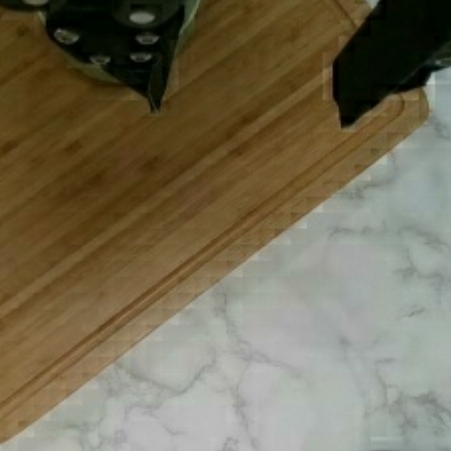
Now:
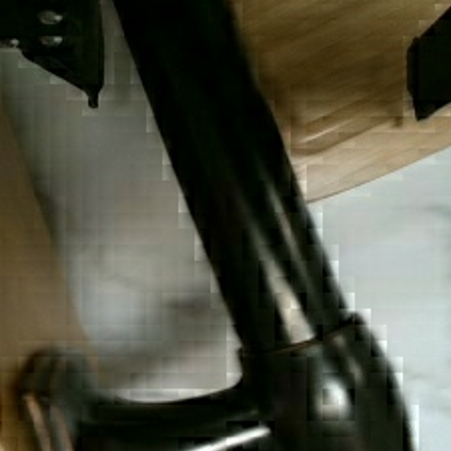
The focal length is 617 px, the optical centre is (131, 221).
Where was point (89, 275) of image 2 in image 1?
out of view
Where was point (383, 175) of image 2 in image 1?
[43, 415]
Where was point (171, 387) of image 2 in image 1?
out of view
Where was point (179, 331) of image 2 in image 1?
out of view
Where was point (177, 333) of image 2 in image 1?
out of view
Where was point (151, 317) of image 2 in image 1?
out of view
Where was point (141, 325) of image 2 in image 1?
out of view
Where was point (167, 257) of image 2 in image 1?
out of view
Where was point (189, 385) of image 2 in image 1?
out of view
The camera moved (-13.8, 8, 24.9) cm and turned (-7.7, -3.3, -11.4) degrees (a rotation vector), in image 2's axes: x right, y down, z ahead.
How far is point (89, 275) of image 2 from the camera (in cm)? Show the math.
Match in image 1: out of view, so can't triangulate
Depth ~ 20.9 cm
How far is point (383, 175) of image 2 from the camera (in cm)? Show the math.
Match in image 1: (43, 415)
Lens distortion: small
Corrected for the turn = (43, 415) rotated by (7.7, 3.3, 11.4) degrees = (54, 310)
Parallax in x = 54 - 383 = -329 px
Pixels from centre = 54 - 131 = -77 px
Depth = (focal length * move right - pixels from centre * move ahead) / parallax = (617 * (-13.8) - (-77) * 24.9) / (-329) = (-8514.6 - (-1917.3)) / (-329) = -6597.3 / (-329) = 20.1 cm
